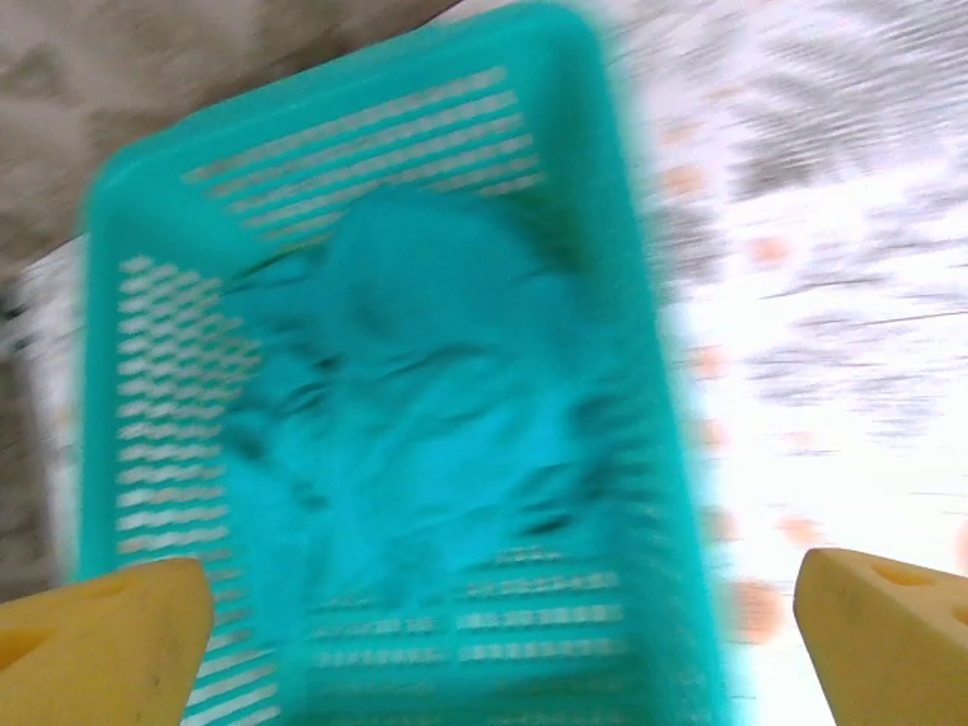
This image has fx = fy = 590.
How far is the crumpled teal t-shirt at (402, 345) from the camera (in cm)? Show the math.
Real size ~ 19.8 cm
Endpoints: (370, 198), (454, 582)
Size in pixels = sqrt((454 - 370)**2 + (582 - 198)**2) = 393 px
Distance from the camera = focal length * real size / size in pixels = 590 * 19.8 / 393 = 29.7 cm
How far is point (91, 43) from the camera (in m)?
0.334
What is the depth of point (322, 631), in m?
0.319
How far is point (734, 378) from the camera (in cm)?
28.1
